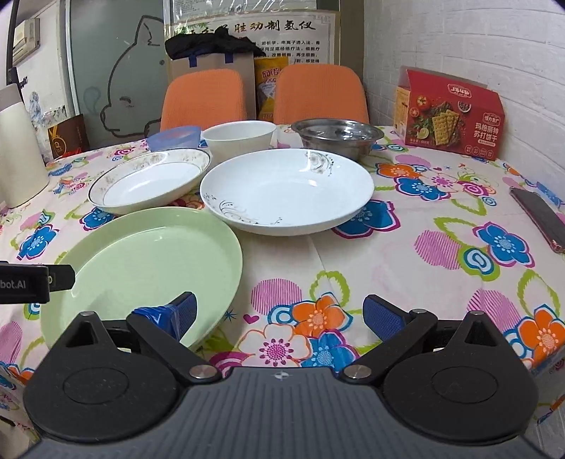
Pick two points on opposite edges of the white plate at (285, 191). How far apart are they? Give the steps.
True span ~ 16.8 cm
Edges: (200, 192), (373, 192)
Span in pixels = 373 - 200 = 173 px
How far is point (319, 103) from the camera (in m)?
0.92
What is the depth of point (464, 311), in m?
0.16
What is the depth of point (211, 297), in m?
0.18
